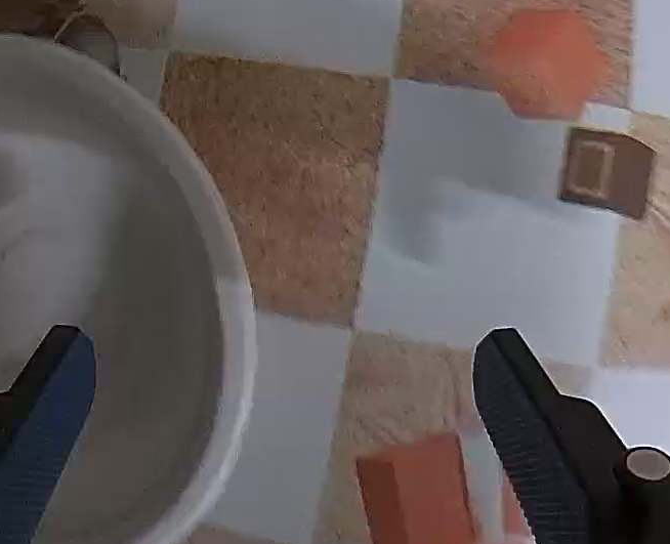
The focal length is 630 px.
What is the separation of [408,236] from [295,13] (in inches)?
2.59

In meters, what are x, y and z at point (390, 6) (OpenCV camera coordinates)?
(0.016, -0.069, 0.155)

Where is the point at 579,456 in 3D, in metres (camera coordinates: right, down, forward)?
(0.034, 0.026, 0.081)

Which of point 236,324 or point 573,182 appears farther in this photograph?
point 573,182

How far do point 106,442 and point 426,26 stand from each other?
0.139 metres

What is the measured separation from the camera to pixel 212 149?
0.162 m

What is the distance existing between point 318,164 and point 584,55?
0.077m

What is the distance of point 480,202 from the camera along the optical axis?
0.513 feet

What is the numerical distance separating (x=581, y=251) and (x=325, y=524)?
0.100 metres

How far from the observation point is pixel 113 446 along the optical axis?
15.6 cm

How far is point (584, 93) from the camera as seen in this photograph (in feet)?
0.495

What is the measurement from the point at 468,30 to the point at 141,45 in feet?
0.294

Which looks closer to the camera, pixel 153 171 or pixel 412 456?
pixel 153 171

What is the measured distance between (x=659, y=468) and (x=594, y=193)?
0.306 ft

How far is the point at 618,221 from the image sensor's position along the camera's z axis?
0.501 feet

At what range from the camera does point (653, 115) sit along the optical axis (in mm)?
150

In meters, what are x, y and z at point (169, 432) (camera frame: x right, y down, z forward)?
(-0.040, 0.041, 0.149)

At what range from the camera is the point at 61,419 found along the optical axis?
0.318ft

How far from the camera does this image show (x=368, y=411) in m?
0.164

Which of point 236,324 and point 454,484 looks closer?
point 236,324

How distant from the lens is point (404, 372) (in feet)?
0.530
